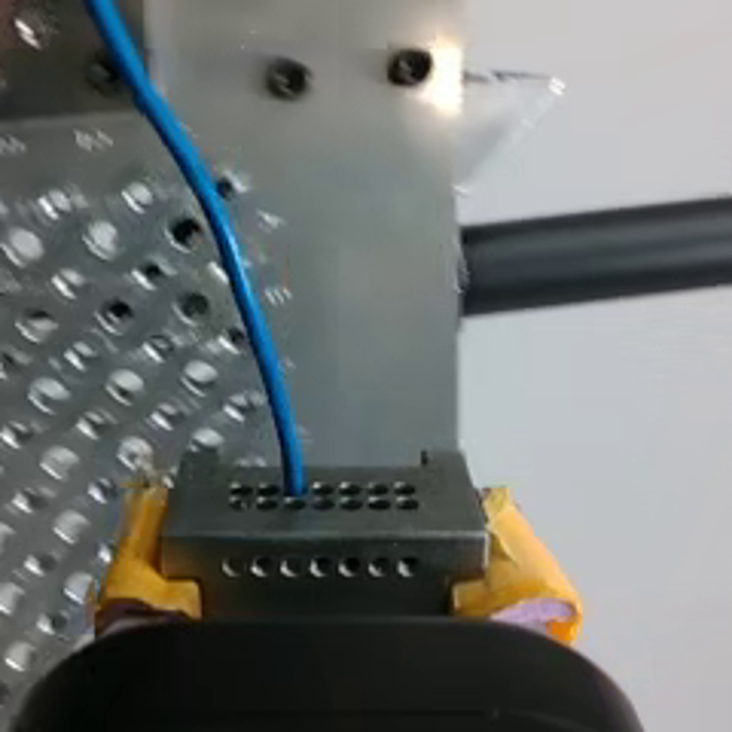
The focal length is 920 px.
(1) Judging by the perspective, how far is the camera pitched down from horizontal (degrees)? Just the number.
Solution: 67
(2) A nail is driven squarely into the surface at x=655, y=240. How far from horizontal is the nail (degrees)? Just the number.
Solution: 54
